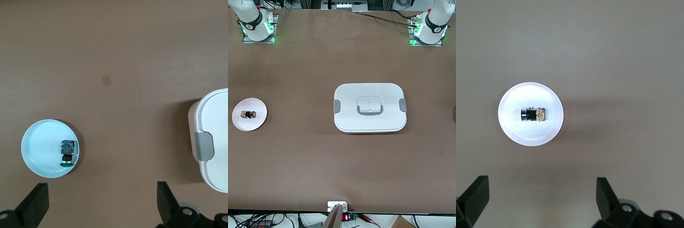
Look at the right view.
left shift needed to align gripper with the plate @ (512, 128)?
Yes.
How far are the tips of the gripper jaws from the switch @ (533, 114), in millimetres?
My estimate: 351 millimetres.
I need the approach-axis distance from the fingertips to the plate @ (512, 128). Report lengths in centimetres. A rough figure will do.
38 centimetres more.
